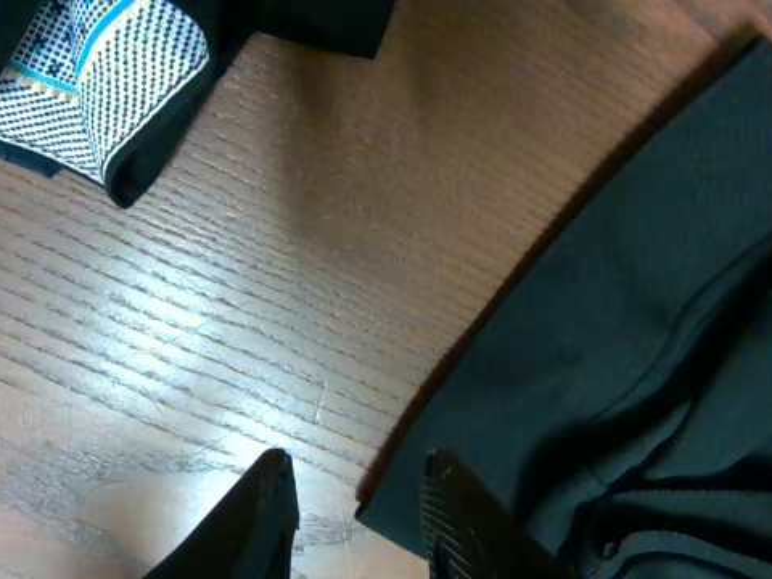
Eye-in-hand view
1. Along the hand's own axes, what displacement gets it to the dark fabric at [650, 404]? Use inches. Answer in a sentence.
Measured from the fingertips in gripper coordinates, the dark fabric at [650, 404] lies 4.2 in to the right, 1.9 in down and 3.2 in forward.
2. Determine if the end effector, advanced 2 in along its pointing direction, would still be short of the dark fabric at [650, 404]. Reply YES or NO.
YES
